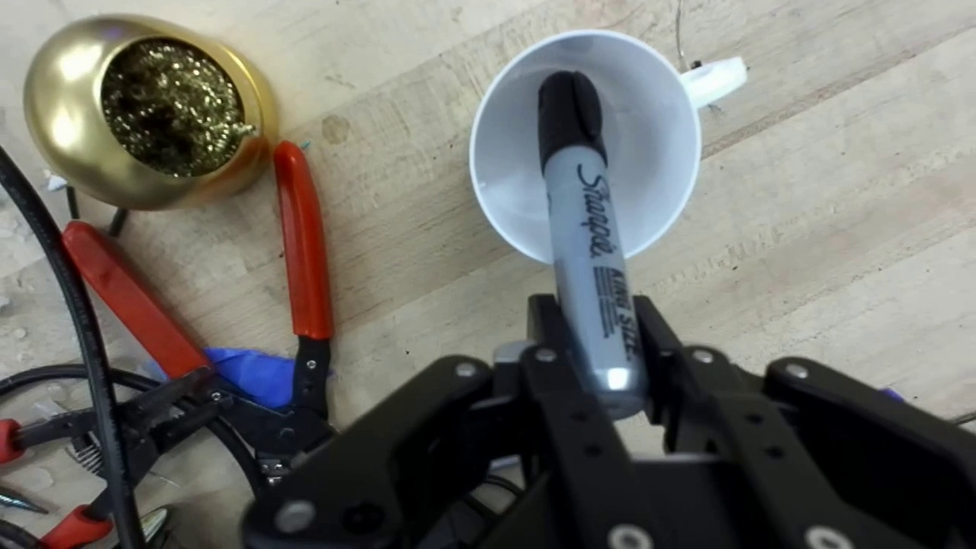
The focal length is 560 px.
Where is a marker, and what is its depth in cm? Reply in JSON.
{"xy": [591, 222], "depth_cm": 16.9}
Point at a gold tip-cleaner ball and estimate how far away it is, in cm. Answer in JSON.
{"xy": [77, 114], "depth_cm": 17.2}
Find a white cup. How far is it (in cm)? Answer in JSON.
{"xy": [656, 145], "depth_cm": 19.3}
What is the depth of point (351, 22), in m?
0.23
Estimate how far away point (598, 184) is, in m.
0.18
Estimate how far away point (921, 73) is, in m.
0.26
